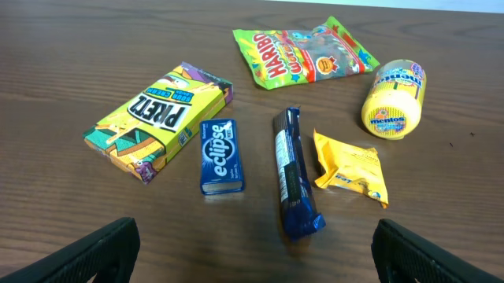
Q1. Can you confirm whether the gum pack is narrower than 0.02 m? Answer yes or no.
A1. no

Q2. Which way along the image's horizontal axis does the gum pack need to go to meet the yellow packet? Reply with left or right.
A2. right

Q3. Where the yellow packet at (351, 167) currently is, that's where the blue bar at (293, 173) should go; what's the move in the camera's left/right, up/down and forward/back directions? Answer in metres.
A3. right 0.050 m, up 0.006 m, back 0.004 m

